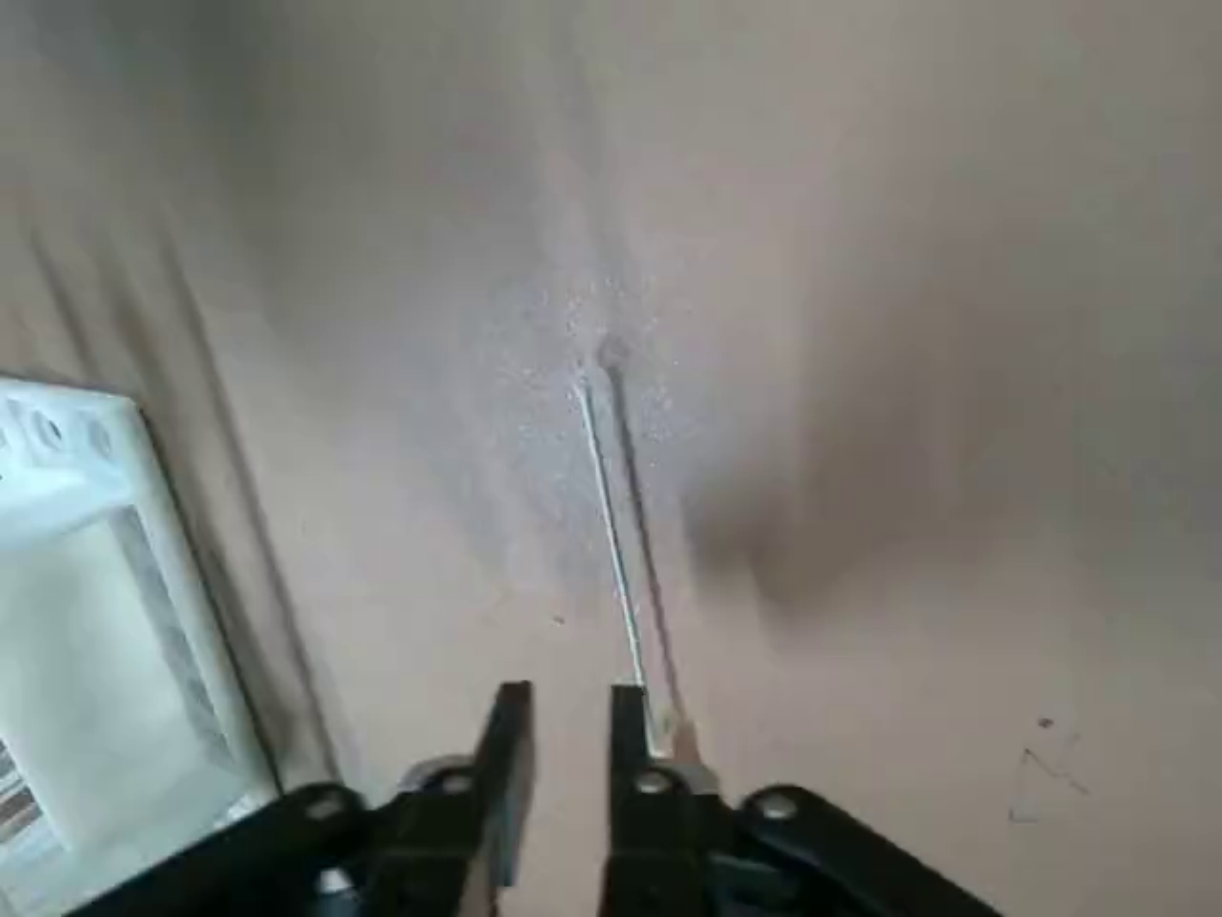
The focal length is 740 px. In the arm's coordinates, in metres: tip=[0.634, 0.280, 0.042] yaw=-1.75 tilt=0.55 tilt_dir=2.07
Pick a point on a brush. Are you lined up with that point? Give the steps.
Brush: pixel (617, 518)
Where the gripper would land: (645, 619)
Offset right in the picture ≈ -0.007 m
Offset up in the picture ≈ 0.027 m
Picture right, in the arm's axes = (cos(yaw), sin(yaw)) = (cos(-1.75), sin(-1.75)) = (-0.178, -0.984)
Picture up, in the arm's axes = (-sin(yaw), cos(yaw)) = (0.984, -0.178)
Move = offset right · picture right + offset up · picture up = -0.007 · (-0.178, -0.984) + 0.027 · (0.984, -0.178) = (0.028, 0.002) m
New position = tip + move = (0.634, 0.280) + (0.028, 0.002) = (0.662, 0.282) m
Length of the move = √(0.028² + 0.002²) = 0.028 m
Lined up (within 0.02 m)? 0.028 ≥ 0.02, so no
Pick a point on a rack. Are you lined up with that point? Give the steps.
Rack: pixel (77, 614)
Where the gripper would land: (645, 619)
Offset right in the picture ≈ -0.223 m
Offset up in the picture ≈ -0.055 m
Picture right, in the arm's axes = (cos(yaw), sin(yaw)) = (cos(-1.75), sin(-1.75)) = (-0.178, -0.984)
Picture up, in the arm's axes = (-sin(yaw), cos(yaw)) = (0.984, -0.178)
Move = offset right · picture right + offset up · picture up = -0.223 · (-0.178, -0.984) + (-0.055) · (0.984, -0.178) = (-0.014, 0.229) m
New position = tip + move = (0.634, 0.280) + (-0.014, 0.229) = (0.620, 0.509) m
Length of the move = √((-0.014)² + 0.229²) = 0.229 m
Lined up (within 0.02 m)? 0.229 ≥ 0.02, so no
